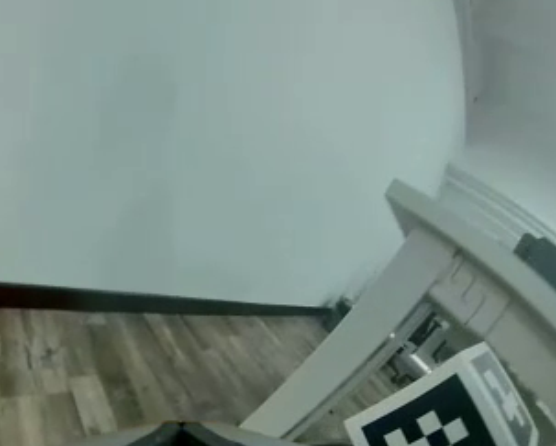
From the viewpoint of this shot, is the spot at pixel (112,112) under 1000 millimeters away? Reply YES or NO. YES
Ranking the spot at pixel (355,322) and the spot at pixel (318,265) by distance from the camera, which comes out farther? the spot at pixel (318,265)
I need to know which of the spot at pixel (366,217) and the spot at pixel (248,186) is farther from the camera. the spot at pixel (366,217)
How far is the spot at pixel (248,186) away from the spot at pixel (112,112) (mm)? 606 millimeters
